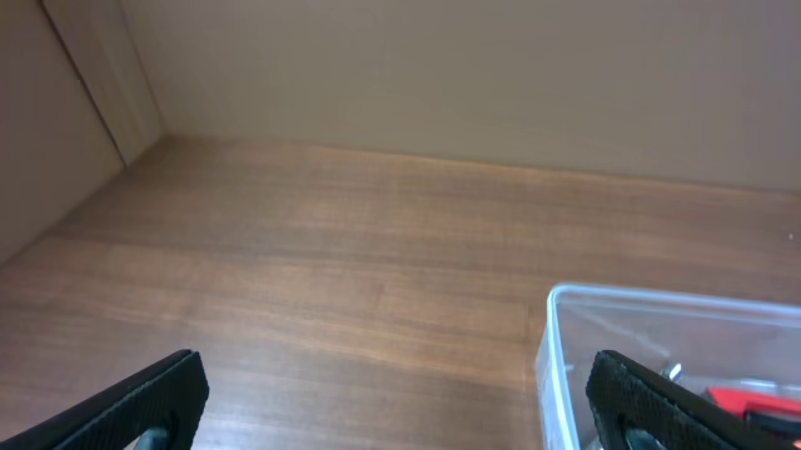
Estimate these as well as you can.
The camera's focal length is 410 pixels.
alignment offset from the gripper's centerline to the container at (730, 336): right by 29.0 cm / down by 17.1 cm
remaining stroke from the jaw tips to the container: 20.5 cm
